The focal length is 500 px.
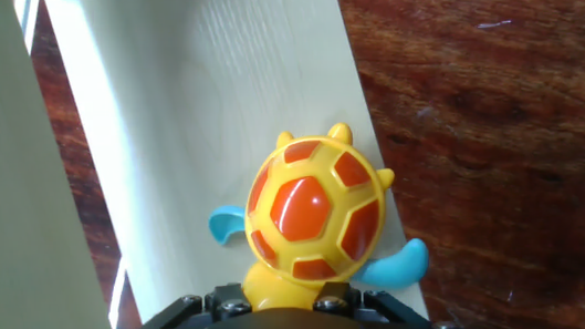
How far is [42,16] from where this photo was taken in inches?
23.14

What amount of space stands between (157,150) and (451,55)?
0.325 m

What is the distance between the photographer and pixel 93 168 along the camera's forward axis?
1.978 feet

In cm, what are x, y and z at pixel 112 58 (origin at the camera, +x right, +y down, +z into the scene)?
(-10.6, -6.2, 29.2)

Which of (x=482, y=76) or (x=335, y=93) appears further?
(x=482, y=76)

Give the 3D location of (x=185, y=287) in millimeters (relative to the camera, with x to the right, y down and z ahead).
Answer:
(-64, 73, 298)

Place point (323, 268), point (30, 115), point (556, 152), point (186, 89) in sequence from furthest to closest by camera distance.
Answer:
1. point (556, 152)
2. point (186, 89)
3. point (30, 115)
4. point (323, 268)

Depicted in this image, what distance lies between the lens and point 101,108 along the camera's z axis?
0.976 feet

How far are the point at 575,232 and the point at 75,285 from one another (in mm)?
447

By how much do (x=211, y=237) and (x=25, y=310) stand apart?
4.01 inches

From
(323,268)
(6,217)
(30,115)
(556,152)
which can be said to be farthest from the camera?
(556,152)

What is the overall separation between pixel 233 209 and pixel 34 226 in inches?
3.72

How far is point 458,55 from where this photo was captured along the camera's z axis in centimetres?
49.1

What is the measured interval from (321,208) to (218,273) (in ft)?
0.467

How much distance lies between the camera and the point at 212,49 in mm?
278

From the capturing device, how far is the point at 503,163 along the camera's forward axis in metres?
0.494

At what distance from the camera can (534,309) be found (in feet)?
1.652

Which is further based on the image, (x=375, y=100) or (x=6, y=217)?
(x=375, y=100)

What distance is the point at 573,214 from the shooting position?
485mm

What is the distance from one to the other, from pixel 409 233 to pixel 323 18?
319mm

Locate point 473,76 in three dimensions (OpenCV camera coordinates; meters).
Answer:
(0.178, -0.086, 0.490)

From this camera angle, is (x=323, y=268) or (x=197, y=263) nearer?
(x=323, y=268)

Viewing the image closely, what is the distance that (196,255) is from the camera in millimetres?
295
